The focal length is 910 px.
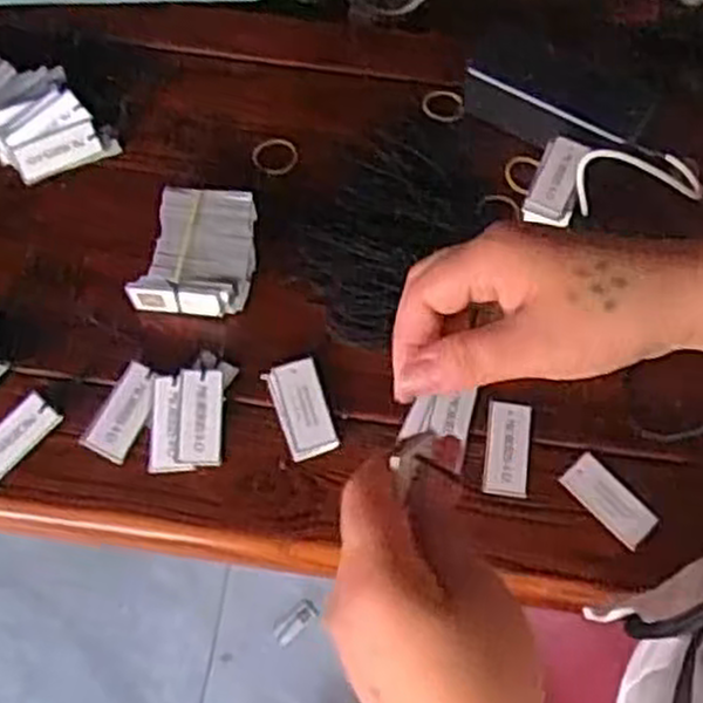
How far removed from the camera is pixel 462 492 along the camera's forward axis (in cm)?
53.9

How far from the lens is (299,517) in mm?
539

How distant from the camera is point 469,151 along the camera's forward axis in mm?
650

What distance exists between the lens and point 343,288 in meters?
0.592

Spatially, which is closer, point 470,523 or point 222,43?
point 470,523

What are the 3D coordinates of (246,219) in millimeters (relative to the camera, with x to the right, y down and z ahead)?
(-69, -88, 600)

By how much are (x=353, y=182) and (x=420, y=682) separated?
0.409 m

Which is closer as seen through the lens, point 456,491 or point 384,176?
point 456,491

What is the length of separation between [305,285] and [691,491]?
270mm

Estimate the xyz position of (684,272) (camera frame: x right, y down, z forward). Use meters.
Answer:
(0.119, -0.028, 0.315)

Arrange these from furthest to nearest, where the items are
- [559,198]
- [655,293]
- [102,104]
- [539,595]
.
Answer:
1. [102,104]
2. [559,198]
3. [539,595]
4. [655,293]

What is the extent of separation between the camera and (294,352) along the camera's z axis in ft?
1.906

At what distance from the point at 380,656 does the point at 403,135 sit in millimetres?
440

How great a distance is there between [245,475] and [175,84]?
317mm

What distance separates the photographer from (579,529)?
0.532m

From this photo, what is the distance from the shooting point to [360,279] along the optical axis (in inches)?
23.37

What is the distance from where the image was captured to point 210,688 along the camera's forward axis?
123.0 cm

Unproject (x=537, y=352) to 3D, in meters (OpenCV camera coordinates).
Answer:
(0.067, 0.000, 0.325)

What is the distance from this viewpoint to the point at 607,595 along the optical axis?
1.680ft

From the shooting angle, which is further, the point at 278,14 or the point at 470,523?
the point at 278,14

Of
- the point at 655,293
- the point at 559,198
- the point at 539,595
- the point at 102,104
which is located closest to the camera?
the point at 655,293

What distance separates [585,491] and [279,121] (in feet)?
1.124

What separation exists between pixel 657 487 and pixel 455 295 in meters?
0.255
